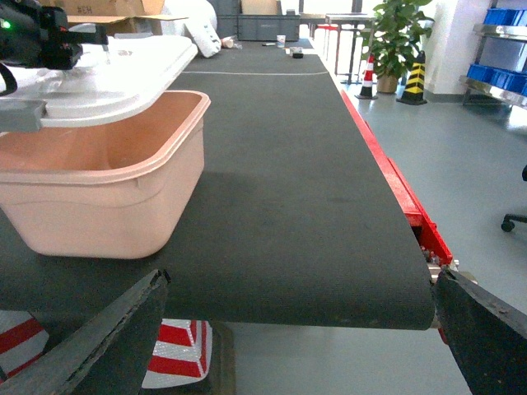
Is the box at pixel (103, 191) still farther away than 40 cm along the line the tool tip is pointing?
A. No
B. Yes
A
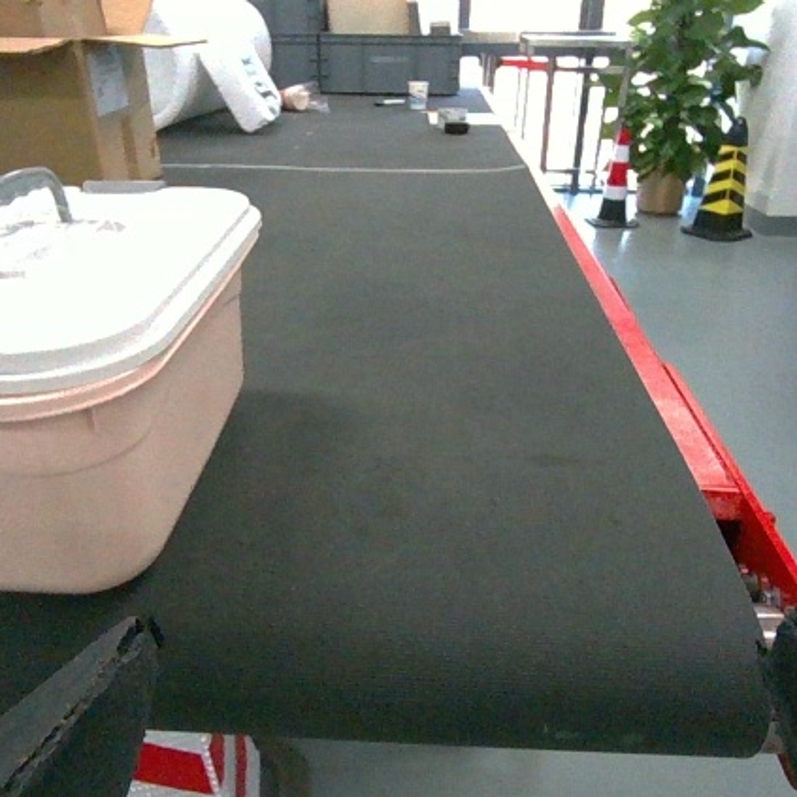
Is the box at pixel (31, 460) still farther away than 45 cm along the line the tool tip is pointing?
A. No
B. Yes
A
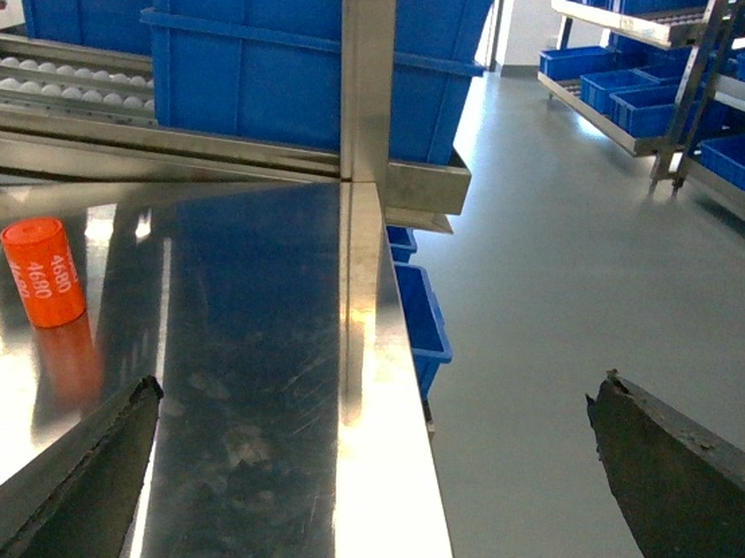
Is the orange round capacitor at pixel (35, 242) still farther away than 40 cm along the line the tool tip is pointing?
A. Yes
B. No
B
